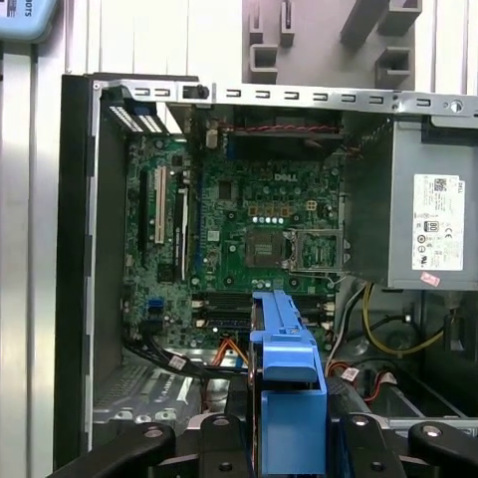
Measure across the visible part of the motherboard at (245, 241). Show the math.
Real span ~ 24.6 cm
Endpoints: (125, 241), (342, 241)
Apparent span = 342 - 125 = 217 px
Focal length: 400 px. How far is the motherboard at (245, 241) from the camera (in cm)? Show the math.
Distance from the camera = focal length * real span / apparent span = 400 * 24.6 / 217 = 45.3 cm
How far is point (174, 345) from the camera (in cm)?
45.5
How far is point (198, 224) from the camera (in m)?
0.45
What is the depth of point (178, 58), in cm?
47.3
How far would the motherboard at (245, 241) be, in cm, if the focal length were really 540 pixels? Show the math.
Distance from the camera = focal length * real span / apparent span = 540 * 24.6 / 217 = 61.2 cm
